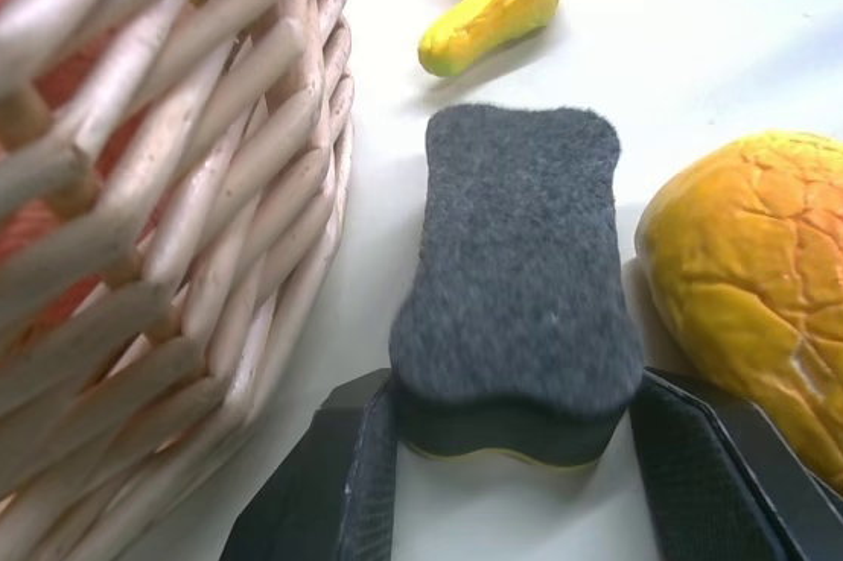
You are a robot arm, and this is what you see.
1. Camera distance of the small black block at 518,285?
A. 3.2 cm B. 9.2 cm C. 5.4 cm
B
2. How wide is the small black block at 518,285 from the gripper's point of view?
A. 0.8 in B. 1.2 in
B
